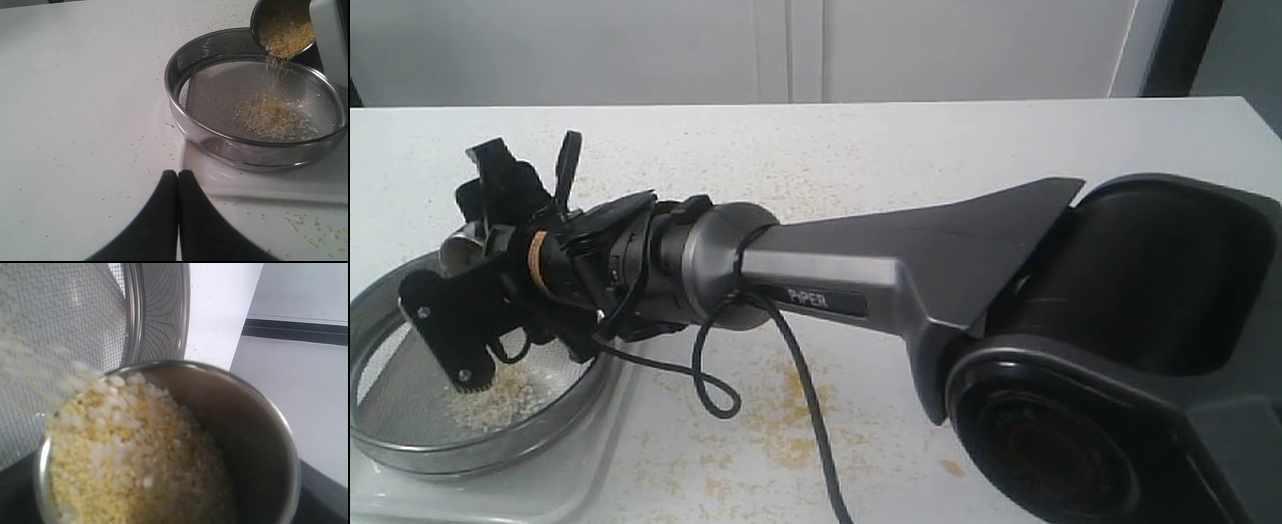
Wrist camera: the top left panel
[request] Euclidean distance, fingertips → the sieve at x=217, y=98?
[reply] ~9.5 in
